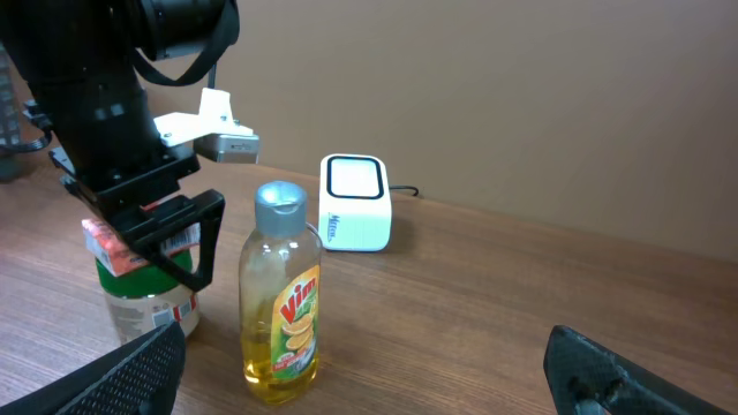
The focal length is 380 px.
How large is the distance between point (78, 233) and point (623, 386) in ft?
1.808

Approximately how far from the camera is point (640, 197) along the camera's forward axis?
540 millimetres

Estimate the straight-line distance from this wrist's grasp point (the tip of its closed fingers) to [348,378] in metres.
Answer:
0.232

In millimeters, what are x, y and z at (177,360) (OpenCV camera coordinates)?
(-47, 38, 92)

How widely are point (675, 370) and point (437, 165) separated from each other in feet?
1.269

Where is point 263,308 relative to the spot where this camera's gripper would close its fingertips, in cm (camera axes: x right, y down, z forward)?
(-6.5, 3.0, 14.3)

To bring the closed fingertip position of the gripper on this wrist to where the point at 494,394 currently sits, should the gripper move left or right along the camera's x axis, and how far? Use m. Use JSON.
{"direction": "right", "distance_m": 0.104}

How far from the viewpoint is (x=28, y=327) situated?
1.041 ft

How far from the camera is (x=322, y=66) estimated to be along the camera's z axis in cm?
60.3

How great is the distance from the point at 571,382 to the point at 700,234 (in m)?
0.631

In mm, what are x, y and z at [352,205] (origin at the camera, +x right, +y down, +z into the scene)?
(-16, -1, 454)

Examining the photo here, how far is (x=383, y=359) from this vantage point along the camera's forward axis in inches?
12.71

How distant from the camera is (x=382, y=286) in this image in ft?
1.358

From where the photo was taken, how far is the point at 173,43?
0.751 feet

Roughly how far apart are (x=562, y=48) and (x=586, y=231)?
0.907ft

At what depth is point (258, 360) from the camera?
0.845 feet

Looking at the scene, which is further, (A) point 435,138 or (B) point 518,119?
(A) point 435,138

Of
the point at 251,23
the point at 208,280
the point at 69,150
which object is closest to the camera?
the point at 69,150

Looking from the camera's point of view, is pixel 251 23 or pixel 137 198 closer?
pixel 137 198

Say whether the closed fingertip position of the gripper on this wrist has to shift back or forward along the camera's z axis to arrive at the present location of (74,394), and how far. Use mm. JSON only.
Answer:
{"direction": "back", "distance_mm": 34}

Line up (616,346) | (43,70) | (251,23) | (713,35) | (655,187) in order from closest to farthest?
(43,70), (616,346), (713,35), (655,187), (251,23)

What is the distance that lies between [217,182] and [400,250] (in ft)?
1.103

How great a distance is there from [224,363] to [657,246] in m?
0.616

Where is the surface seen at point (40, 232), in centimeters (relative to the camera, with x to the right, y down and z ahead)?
(-39.1, 3.1, 44.6)

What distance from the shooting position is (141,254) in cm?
22.4

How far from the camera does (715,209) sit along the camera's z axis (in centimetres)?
51.7

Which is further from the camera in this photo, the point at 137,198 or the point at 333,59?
the point at 333,59
